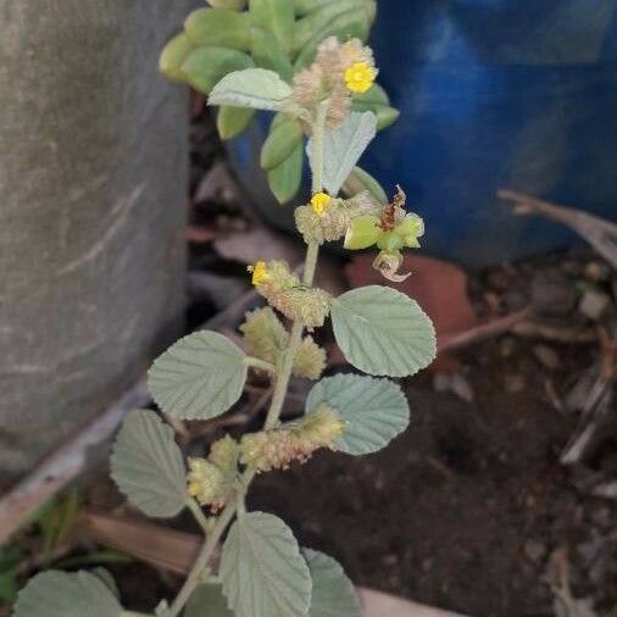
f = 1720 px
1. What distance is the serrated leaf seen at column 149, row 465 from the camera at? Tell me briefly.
About 48.9 centimeters from the camera.
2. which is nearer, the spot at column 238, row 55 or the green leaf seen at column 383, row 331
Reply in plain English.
The green leaf seen at column 383, row 331, by the look of it.
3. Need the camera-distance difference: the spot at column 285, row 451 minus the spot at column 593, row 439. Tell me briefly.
That's about -21.6 centimeters.
